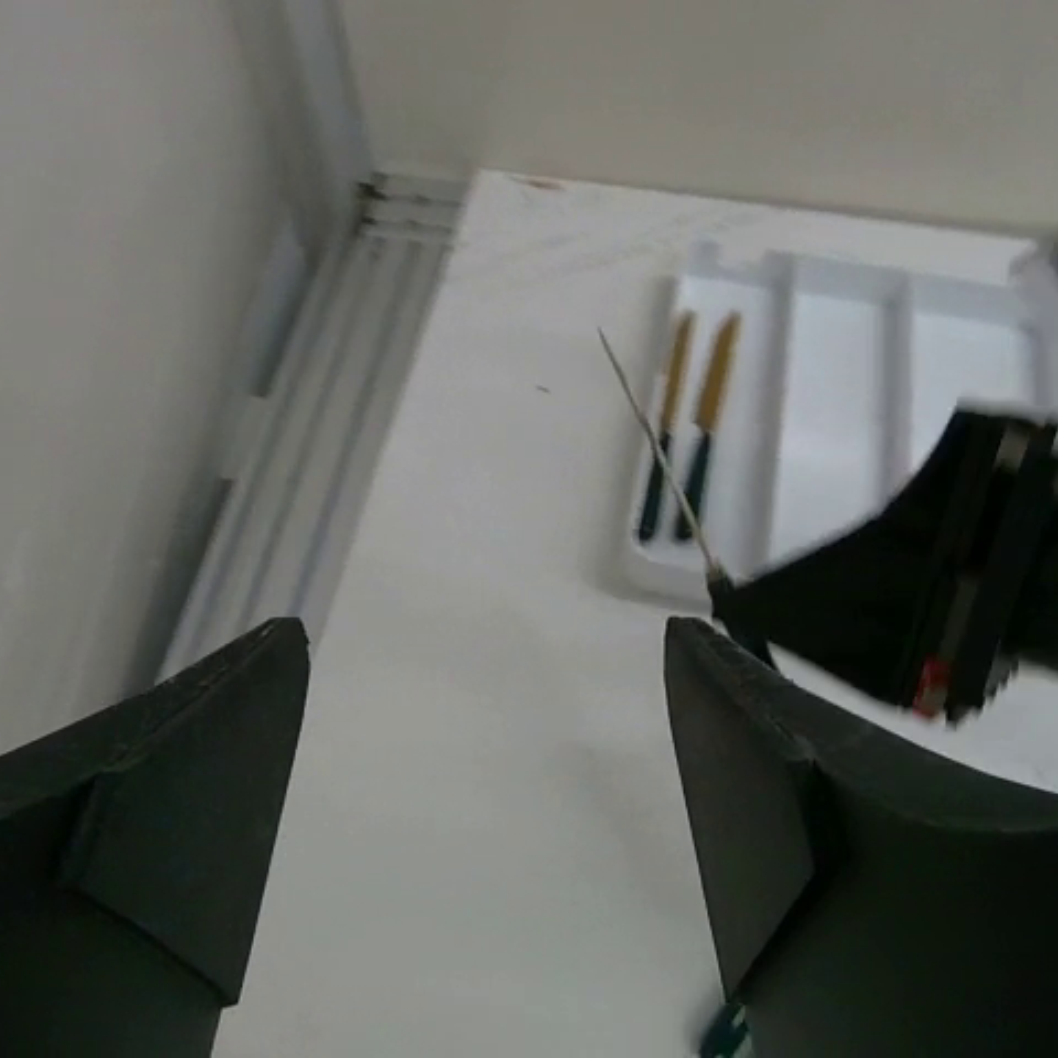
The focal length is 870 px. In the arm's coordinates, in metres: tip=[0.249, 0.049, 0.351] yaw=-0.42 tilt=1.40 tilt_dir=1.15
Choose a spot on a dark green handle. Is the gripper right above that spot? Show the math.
Dark green handle: at (695, 486)
Spot straight below the gripper: (520, 895)
Error right in the image ≈ 0.115 m
Error up in the image ≈ 0.242 m
Image right, in the arm's axes = (cos(yaw), sin(yaw)) = (cos(-0.42), sin(-0.42)) = (0.913, -0.408)
Image up, in the arm's axes = (-sin(yaw), cos(yaw)) = (0.408, 0.913)
Move = error right × image right + error up × image up = 0.115 × (0.913, -0.408) + 0.242 × (0.408, 0.913) = (0.204, 0.174) m
Target = tip + move = (0.249, 0.049) + (0.204, 0.174) = (0.453, 0.223) m
Length of the move = √(0.204² + 0.174²) = 0.268 m
Lined up (within 0.02 m)? 0.268 ≥ 0.02, so no
